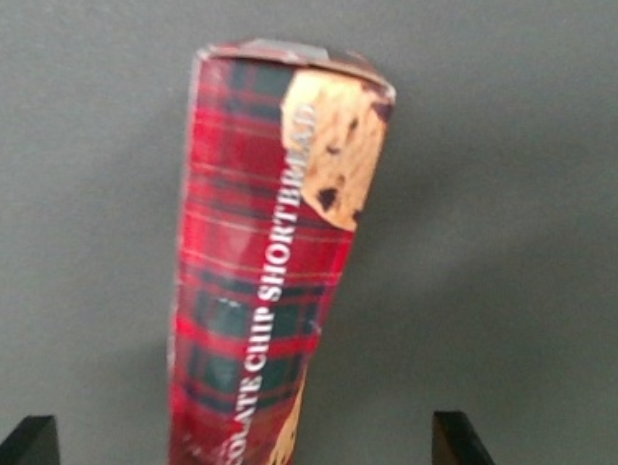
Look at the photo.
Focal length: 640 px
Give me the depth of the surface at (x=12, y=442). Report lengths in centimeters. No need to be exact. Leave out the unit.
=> 13
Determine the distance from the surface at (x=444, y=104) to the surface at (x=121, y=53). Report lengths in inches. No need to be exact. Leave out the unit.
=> 4
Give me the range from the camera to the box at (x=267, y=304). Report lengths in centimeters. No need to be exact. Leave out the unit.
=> 13
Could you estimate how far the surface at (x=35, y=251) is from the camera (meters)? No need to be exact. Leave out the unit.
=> 0.21
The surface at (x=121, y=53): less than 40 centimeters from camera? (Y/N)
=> Y
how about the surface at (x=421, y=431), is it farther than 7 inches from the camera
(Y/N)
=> Y
